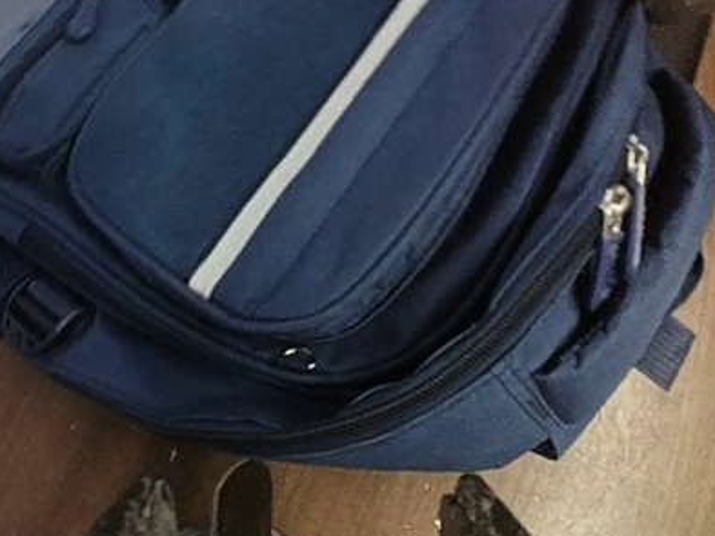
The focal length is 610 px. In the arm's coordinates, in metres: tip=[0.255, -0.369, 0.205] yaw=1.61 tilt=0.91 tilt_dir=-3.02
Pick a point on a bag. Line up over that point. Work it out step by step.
Bag: at (282, 117)
Spot straight below the gripper: (350, 492)
Gap right in the image: about -0.020 m
Gap up in the image: about 0.139 m
Image right, in the arm's axes = (cos(yaw), sin(yaw)) = (cos(1.61), sin(1.61)) = (-0.039, 0.999)
Image up, in the arm's axes = (-sin(yaw), cos(yaw)) = (-0.999, -0.039)
Move = gap right * image right + gap up * image up = -0.020 * (-0.039, 0.999) + 0.139 * (-0.999, -0.039) = (-0.138, -0.025) m
New position = tip + move = (0.255, -0.369) + (-0.138, -0.025) = (0.117, -0.394) m
Distance to move = sqrt((-0.138)^2 + (-0.025)^2) = 0.140 m
Lined up before moving (within 0.02 m)? 0.140 >= 0.02, so no
